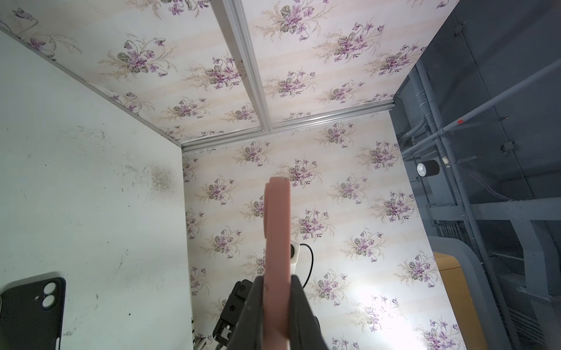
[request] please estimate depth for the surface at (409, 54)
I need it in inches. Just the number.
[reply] 25.4
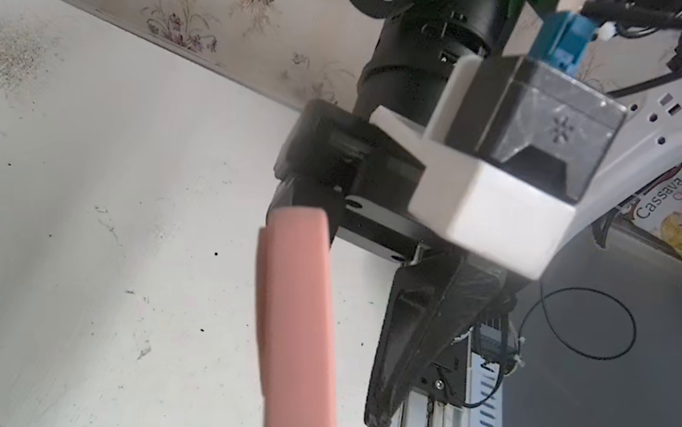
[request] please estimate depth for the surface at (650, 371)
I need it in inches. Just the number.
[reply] 28.3
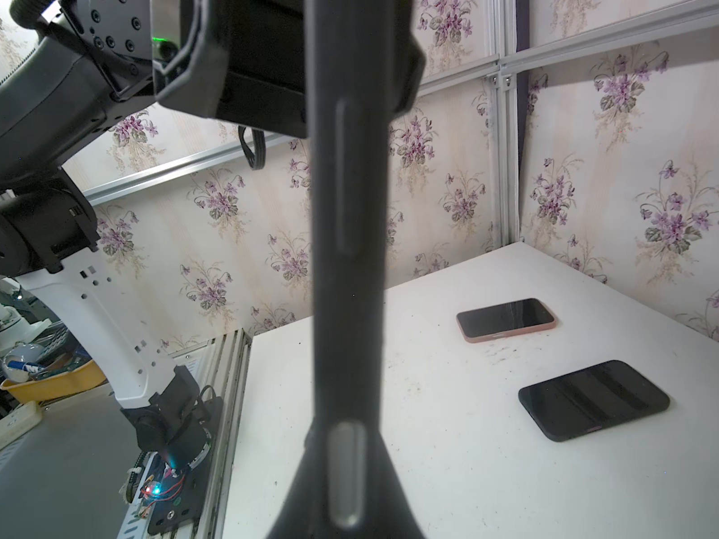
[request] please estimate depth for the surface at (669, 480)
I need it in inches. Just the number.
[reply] 12.9
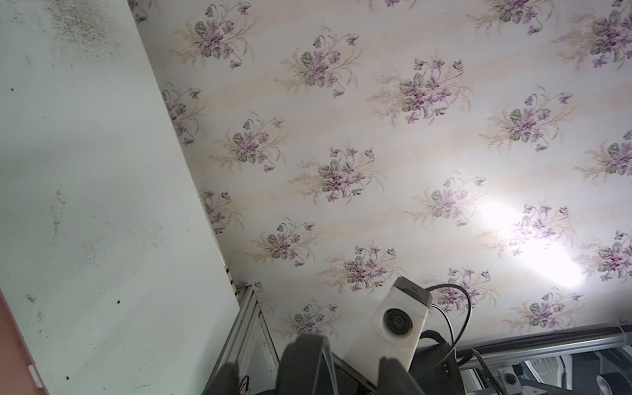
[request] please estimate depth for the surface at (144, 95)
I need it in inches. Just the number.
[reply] 20.4
